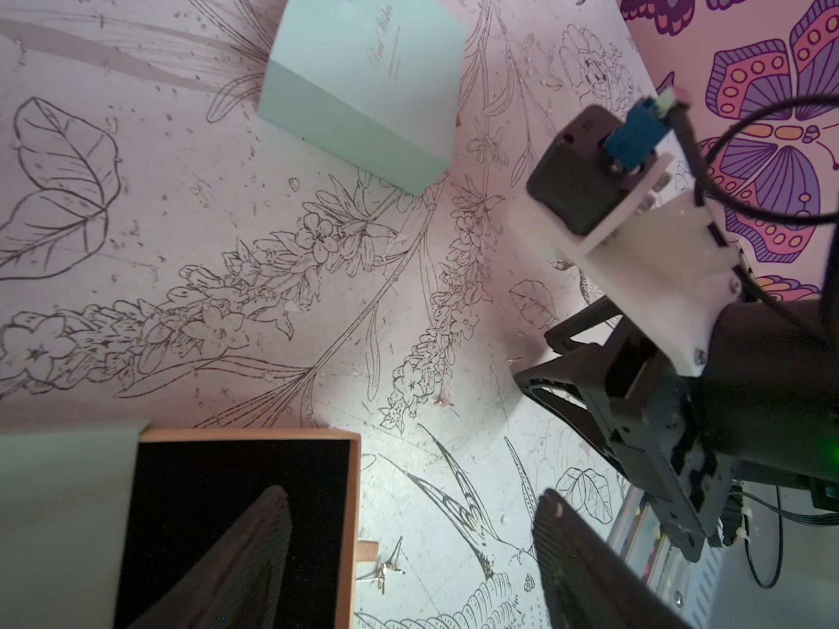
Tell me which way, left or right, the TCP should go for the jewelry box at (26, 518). left
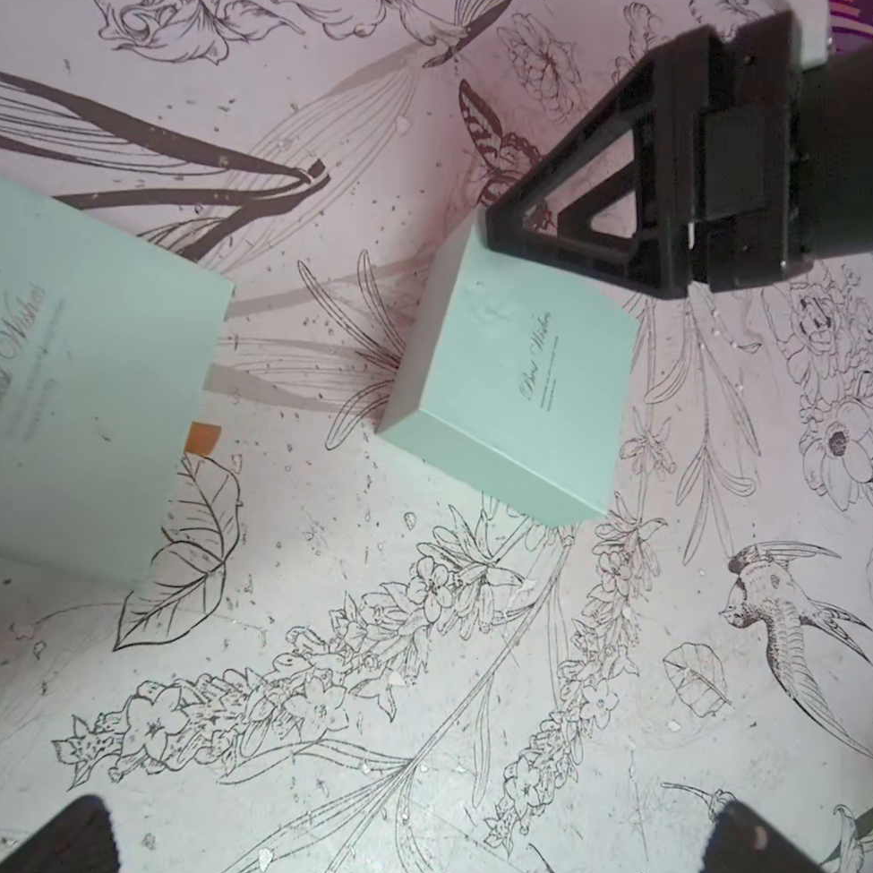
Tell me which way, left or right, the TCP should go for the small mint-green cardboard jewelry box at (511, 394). right
